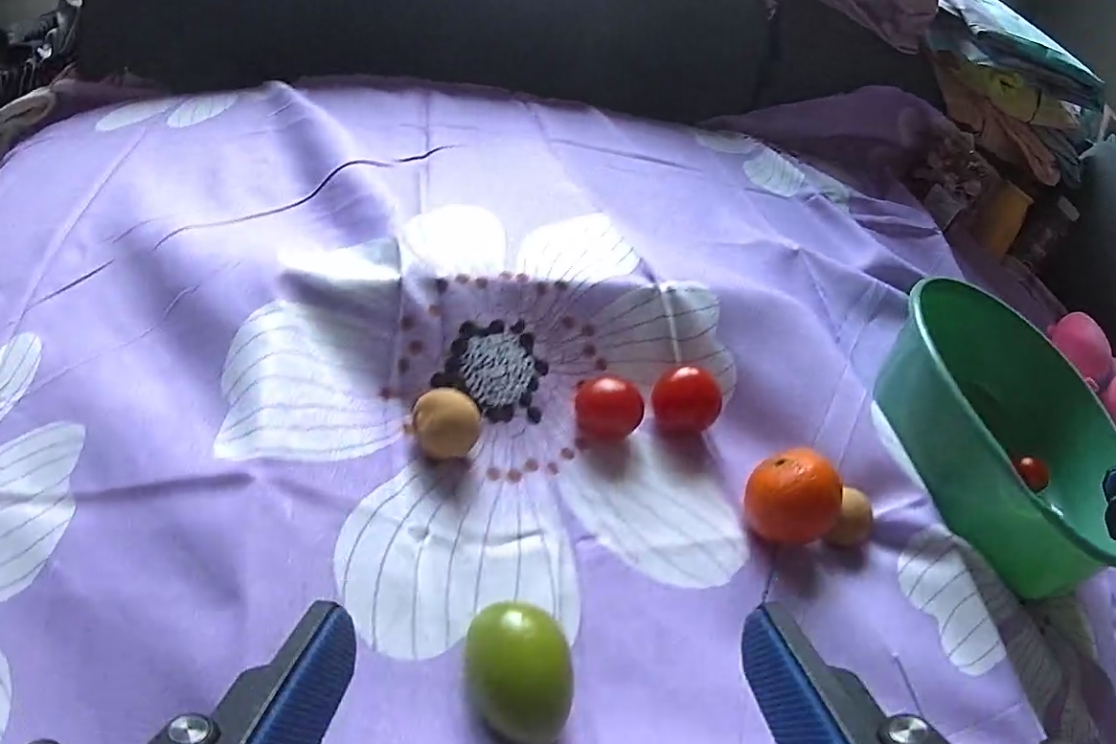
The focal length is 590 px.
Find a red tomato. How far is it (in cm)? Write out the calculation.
Pixel: (684, 397)
Edge pixels: (650, 400), (722, 400)
Apparent size = 722 - 650 = 72 px
Actual size ≈ 3.3 cm
Depth = focal length × actual size / apparent size = 590 × 3.3 / 72 = 27.0 cm
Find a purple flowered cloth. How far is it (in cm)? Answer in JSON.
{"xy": [120, 432], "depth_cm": 19.1}
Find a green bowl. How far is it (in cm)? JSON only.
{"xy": [997, 406], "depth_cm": 33.9}
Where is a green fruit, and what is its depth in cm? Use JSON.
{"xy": [518, 674], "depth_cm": 15.9}
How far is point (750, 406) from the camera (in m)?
0.279
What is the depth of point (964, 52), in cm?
47.3
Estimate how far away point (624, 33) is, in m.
0.486
